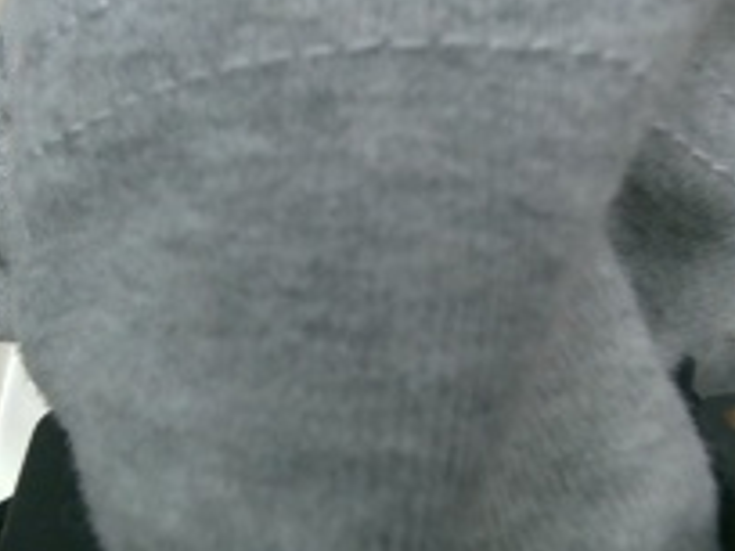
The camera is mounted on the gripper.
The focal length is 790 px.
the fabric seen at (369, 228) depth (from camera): 49 mm
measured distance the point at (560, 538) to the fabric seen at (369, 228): 26 mm
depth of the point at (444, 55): 48 mm
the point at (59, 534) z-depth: 62 mm
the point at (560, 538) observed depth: 57 mm
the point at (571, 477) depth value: 57 mm
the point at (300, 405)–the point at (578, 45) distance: 29 mm
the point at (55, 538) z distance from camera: 61 mm
